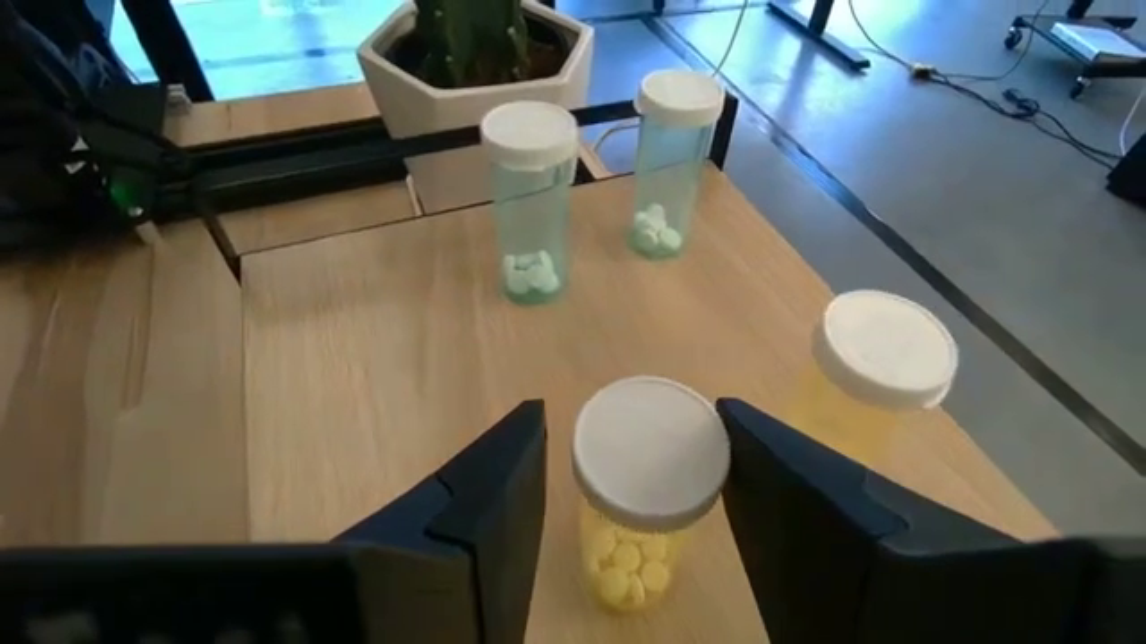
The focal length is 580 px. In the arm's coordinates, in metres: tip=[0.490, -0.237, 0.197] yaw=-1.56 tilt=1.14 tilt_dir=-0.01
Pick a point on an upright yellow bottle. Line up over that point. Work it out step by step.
Upright yellow bottle: at (647, 492)
Spot straight below the gripper: (641, 421)
Gap right in the picture ≈ -0.001 m
Gap up in the picture ≈ -0.020 m
Picture right, in the arm's axes = (cos(yaw), sin(yaw)) = (cos(-1.56), sin(-1.56)) = (0.011, -1.000)
Picture up, in the arm's axes = (-sin(yaw), cos(yaw)) = (1.000, 0.011)
Move = gap right × picture right + gap up × picture up = -0.001 × (0.011, -1.000) + (-0.020) × (1.000, 0.011) = (-0.020, 0.001) m
Goal = tip + move = (0.490, -0.237) + (-0.020, 0.001) = (0.470, -0.236) m
Distance to move = √((-0.020)² + 0.001²) = 0.02002 m
Lined up before the move (within 0.02 m)? 0.02002 ≥ 0.02, so no
